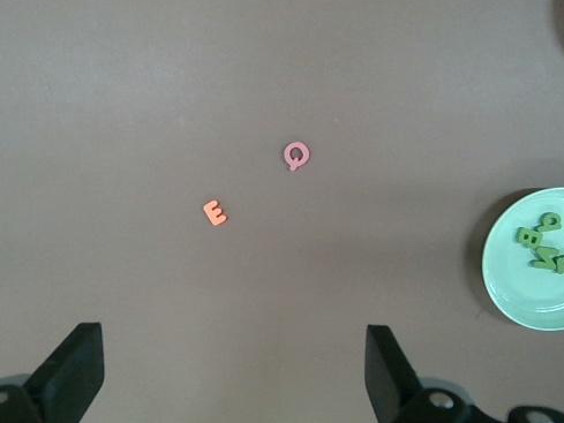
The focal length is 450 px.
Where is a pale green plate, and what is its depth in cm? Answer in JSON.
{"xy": [541, 297], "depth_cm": 62.4}
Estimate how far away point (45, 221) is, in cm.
62.3
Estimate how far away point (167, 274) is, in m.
0.630
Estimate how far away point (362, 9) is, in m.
0.581
